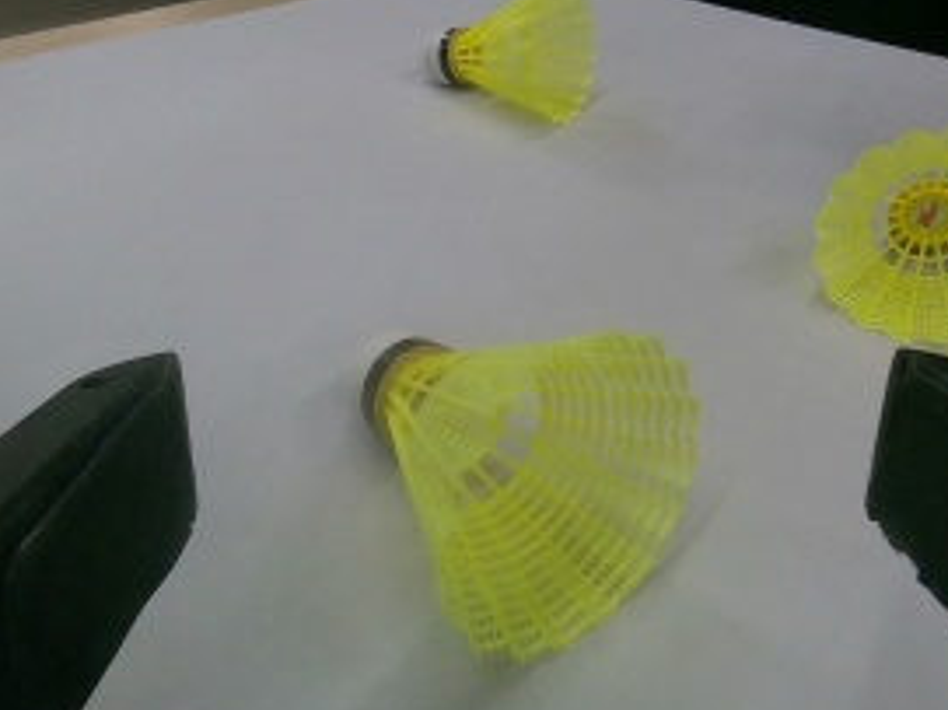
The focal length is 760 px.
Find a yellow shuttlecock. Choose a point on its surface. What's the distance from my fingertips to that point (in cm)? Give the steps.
Where the fingertips would meet: at (521, 386), depth ~ 11.4 cm
Yellow shuttlecock: at (540, 431), depth ~ 18.0 cm
Forward = object depth - fingertip depth = 18.0 - 11.4 = 6.6 cm
Right of the fingertips ~ 1.0 cm
Down from the fingertips ~ 1.5 cm
Distance = sqrt(forward**2 + right**2 + down**2) = sqrt(6.6**2 + 1.0**2 + 1.5**2) = 6.8 cm
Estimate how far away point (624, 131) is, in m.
0.358
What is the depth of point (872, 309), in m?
0.249
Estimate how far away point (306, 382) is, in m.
0.209
